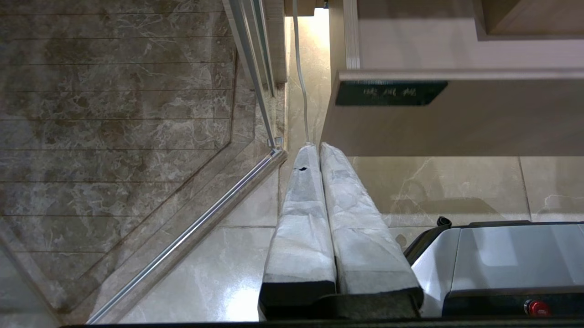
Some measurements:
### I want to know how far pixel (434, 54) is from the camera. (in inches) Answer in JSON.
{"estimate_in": 17.4}

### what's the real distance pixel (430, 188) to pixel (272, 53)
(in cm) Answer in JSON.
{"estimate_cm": 41.8}

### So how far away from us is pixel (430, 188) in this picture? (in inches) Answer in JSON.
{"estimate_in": 24.2}

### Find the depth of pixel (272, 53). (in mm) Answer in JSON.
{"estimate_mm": 545}

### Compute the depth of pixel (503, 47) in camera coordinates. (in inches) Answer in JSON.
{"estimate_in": 17.0}

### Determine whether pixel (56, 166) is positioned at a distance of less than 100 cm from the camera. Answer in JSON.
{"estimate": true}

